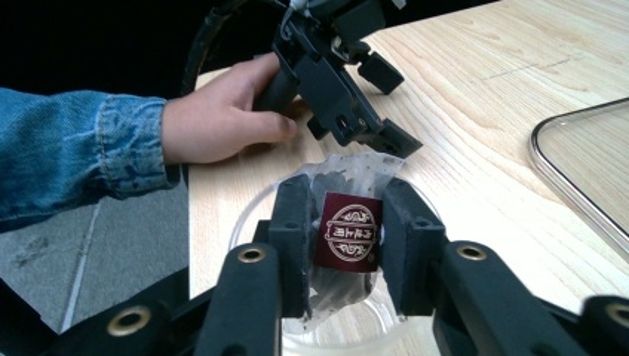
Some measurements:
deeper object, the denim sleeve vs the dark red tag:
denim sleeve
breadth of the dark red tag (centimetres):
1.7
